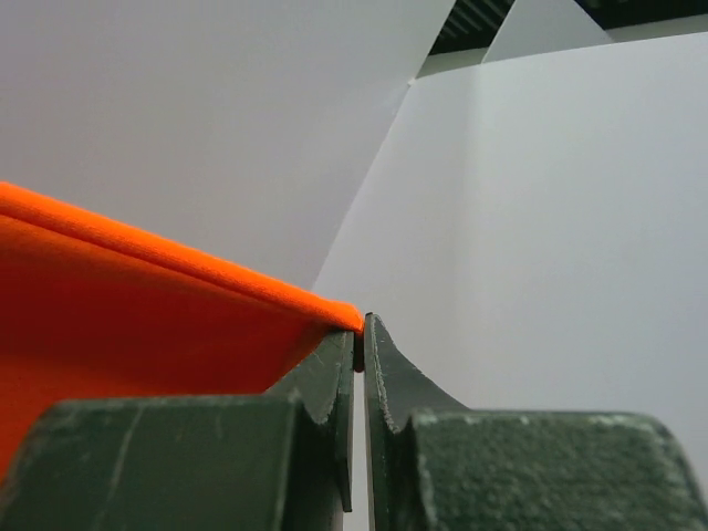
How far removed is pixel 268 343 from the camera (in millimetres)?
135

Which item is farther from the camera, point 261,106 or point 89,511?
point 261,106

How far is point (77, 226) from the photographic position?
0.311ft

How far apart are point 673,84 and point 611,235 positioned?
0.18 meters

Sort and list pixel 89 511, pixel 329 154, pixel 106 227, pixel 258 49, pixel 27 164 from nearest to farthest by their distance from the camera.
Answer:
pixel 89 511, pixel 106 227, pixel 27 164, pixel 258 49, pixel 329 154

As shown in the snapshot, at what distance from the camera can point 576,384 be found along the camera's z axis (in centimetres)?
41.3

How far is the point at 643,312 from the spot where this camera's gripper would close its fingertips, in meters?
0.36

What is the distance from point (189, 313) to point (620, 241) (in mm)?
440

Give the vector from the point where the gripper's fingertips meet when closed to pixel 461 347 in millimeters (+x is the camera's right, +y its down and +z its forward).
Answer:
(120, 72, 370)

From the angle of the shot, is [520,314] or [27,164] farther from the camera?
[27,164]

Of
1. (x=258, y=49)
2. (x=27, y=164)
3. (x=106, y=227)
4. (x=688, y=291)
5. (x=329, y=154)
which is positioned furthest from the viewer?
(x=329, y=154)

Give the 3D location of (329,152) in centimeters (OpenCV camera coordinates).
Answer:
(-5.7, -20.3, 73.6)

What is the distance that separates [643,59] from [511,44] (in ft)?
0.79

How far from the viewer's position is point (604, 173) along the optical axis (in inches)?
18.48

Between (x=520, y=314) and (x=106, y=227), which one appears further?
(x=520, y=314)

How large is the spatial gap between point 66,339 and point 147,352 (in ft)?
0.07

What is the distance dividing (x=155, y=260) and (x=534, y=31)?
780 mm

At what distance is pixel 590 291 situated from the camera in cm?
43.7

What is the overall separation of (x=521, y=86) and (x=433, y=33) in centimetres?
26.5

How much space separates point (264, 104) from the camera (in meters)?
0.65

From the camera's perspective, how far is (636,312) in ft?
1.31

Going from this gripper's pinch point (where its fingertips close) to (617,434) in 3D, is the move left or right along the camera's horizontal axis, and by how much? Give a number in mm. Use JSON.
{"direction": "right", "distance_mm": 21}

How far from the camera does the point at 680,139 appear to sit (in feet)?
1.40

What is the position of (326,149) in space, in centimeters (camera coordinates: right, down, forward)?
(-6.0, -20.6, 73.2)

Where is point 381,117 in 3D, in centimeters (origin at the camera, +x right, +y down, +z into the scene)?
(3.2, -27.4, 77.0)

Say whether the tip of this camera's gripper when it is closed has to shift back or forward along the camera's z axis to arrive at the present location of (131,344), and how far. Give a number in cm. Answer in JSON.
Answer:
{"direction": "back", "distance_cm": 2.5}

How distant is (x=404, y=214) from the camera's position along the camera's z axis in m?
0.69
